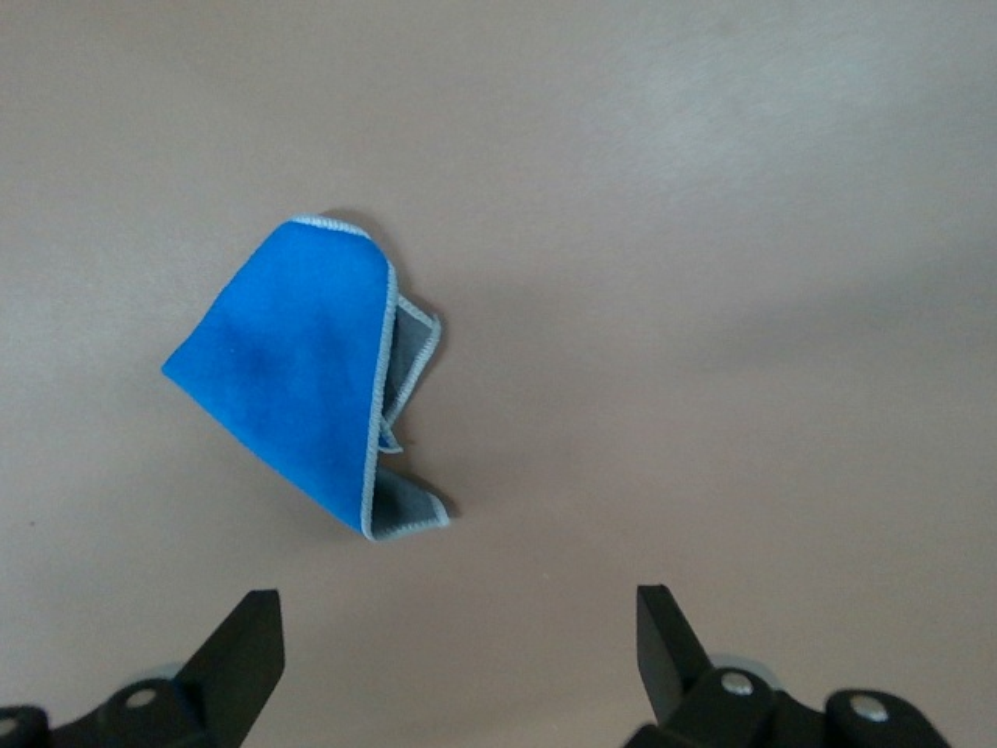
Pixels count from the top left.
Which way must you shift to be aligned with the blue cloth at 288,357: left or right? Hmm, left.
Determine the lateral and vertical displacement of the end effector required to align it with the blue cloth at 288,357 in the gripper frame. It's 0.108 metres left and 0.049 metres up in the gripper's frame.
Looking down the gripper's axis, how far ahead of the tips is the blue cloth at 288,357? It's 0.185 metres.
